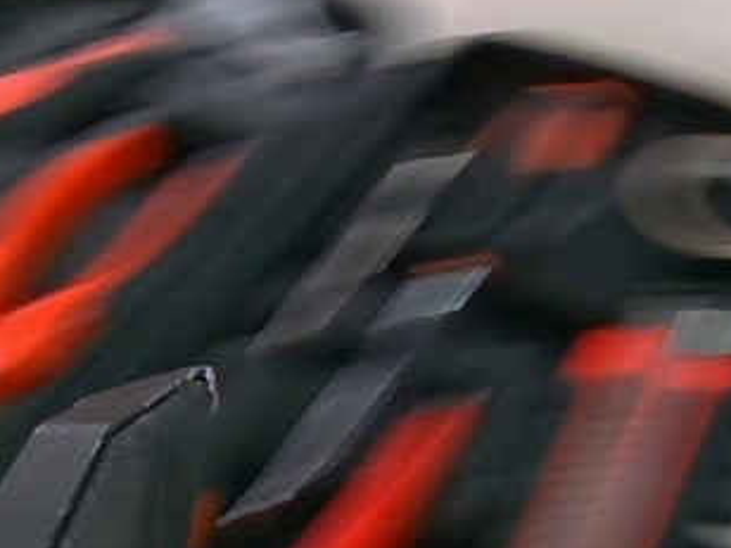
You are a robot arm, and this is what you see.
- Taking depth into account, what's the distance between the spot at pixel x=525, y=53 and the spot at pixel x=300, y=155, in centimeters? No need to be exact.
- It's about 8 centimeters.
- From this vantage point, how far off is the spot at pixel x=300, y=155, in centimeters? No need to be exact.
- That's 27 centimeters.
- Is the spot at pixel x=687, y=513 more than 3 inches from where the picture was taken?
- Yes.
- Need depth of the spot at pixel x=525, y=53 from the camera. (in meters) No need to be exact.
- 0.30 meters or so.
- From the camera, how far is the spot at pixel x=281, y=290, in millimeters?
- Around 245 millimeters.
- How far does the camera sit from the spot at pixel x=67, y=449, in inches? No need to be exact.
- Close to 3 inches.
